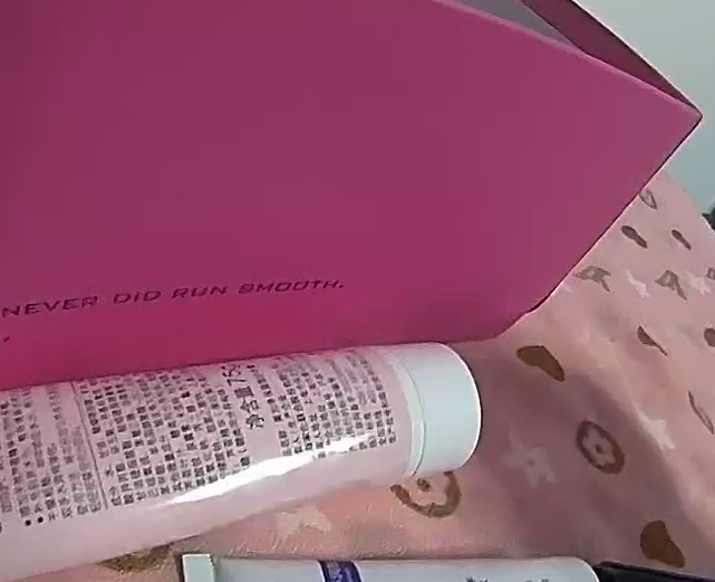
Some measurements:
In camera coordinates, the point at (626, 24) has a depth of 0.551 m.
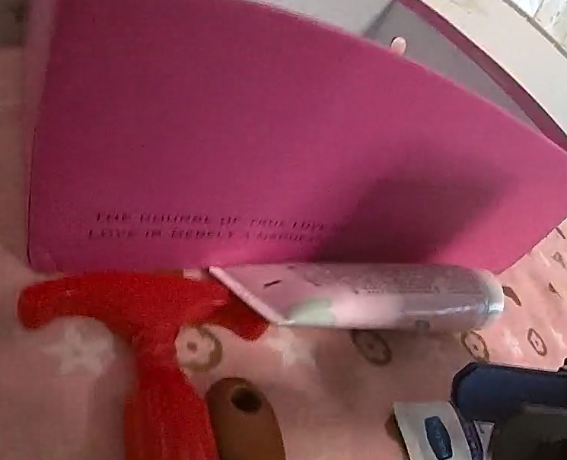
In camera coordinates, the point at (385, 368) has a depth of 0.189 m.
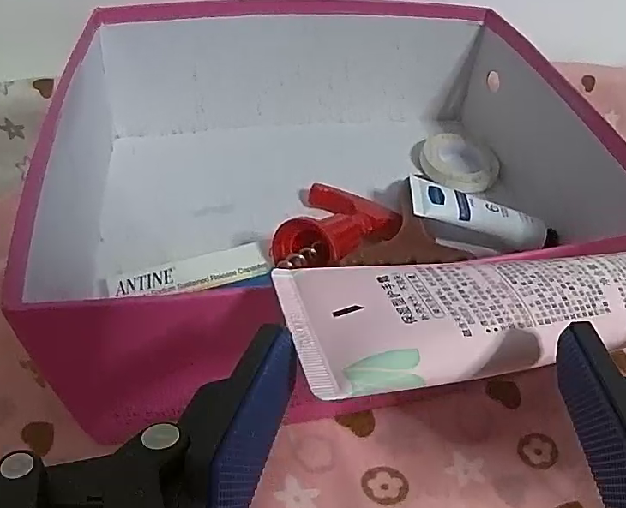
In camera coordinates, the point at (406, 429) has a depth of 0.248 m.
